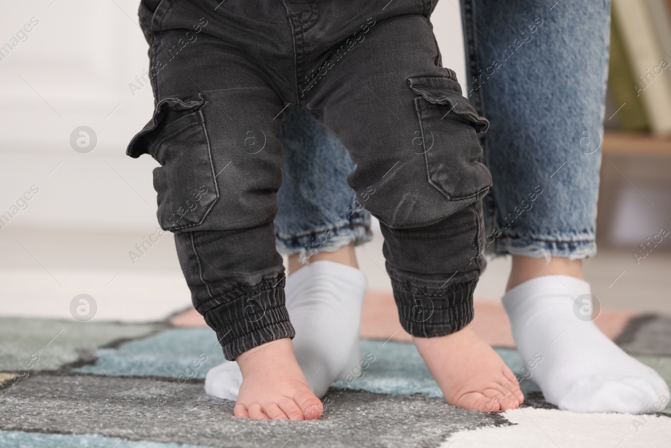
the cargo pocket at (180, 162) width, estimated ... 0.081 m
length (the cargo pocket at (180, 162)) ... 0.133 m
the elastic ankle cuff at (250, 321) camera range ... 0.929 m
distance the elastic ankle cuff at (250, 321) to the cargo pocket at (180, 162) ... 0.173 m
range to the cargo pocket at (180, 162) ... 0.933 m
